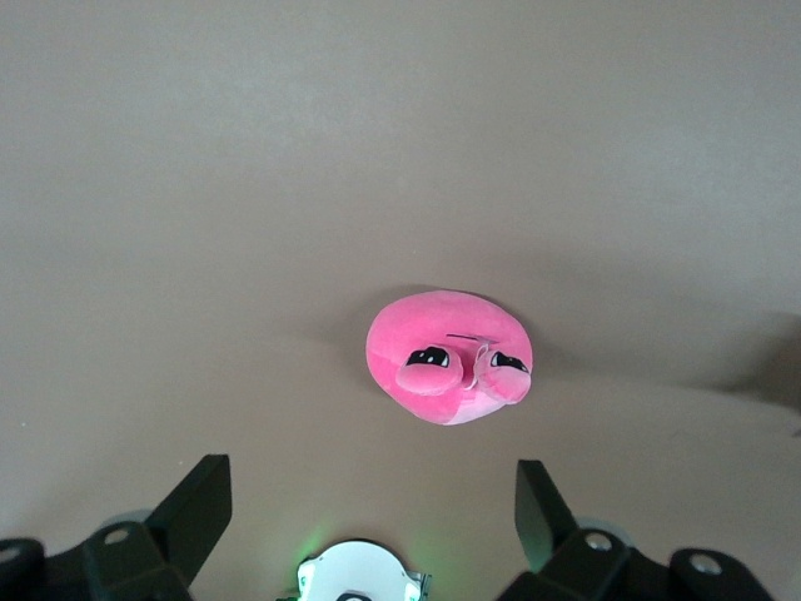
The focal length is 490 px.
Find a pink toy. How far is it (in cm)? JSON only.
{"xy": [448, 353], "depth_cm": 45.6}
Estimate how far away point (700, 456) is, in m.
0.640
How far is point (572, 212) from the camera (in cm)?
57.1
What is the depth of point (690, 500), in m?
0.657
